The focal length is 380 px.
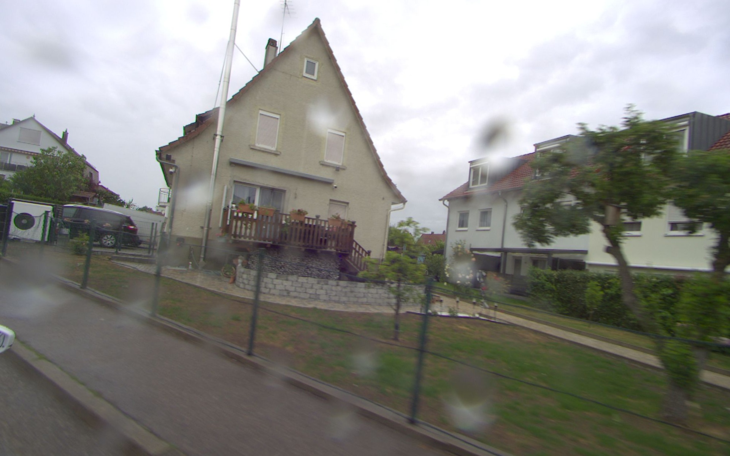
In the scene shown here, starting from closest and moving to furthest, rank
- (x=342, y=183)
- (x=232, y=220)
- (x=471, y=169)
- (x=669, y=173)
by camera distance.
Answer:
(x=669, y=173), (x=232, y=220), (x=342, y=183), (x=471, y=169)

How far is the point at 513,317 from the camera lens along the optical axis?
448 inches

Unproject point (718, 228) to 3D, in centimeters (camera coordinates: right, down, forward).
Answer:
(367, -9, 391)

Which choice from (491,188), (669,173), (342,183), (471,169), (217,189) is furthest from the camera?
(471,169)

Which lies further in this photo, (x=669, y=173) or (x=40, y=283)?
(x=40, y=283)

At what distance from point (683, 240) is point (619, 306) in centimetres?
450

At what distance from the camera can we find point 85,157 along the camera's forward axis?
3568cm

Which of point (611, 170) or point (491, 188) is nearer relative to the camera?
point (611, 170)

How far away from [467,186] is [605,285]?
14756mm

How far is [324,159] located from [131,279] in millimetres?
8342

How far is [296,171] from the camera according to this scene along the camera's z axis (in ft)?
47.2

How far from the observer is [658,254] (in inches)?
569

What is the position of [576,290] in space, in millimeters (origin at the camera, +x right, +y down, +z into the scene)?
(7467, 1773, 13349)

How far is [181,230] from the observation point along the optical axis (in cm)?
1286

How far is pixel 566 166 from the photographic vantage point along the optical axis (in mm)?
5071

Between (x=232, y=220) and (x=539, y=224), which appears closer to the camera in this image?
(x=539, y=224)

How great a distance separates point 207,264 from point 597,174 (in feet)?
39.0

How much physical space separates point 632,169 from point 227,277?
9823 millimetres

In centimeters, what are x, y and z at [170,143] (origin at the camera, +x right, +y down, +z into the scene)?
(-653, -302, 1248)

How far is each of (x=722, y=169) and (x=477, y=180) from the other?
70.7 feet

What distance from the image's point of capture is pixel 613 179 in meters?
5.09

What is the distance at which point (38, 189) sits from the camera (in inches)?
1274

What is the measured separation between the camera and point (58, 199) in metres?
33.6
